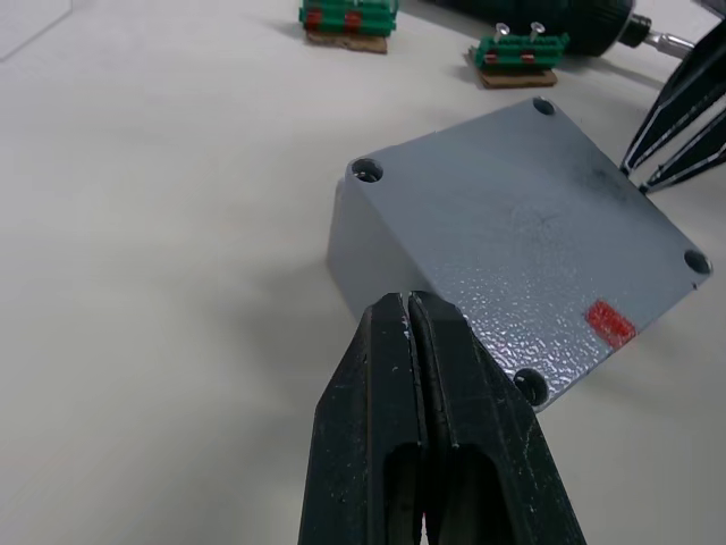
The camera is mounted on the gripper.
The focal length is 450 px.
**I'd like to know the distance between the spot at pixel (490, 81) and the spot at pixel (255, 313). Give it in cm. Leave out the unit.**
16.9

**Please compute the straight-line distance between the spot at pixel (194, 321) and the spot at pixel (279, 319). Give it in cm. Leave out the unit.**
2.6

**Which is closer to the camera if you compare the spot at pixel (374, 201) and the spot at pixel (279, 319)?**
spot at pixel (374, 201)

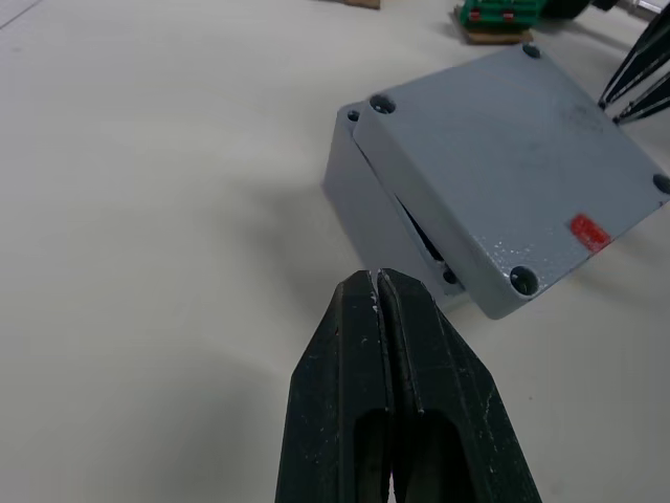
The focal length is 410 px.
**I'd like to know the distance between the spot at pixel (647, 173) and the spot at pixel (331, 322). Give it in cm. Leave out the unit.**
12.5

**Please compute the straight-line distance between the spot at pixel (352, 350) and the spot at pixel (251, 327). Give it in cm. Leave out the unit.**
7.7

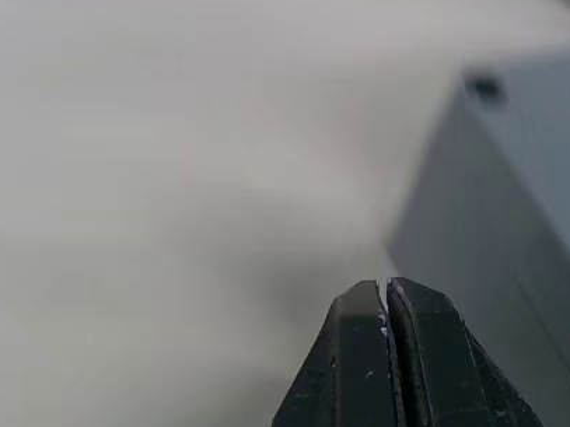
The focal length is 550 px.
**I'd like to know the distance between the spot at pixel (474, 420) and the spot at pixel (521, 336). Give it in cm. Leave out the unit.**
4.0

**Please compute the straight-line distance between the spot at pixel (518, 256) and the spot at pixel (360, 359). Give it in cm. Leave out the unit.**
4.0

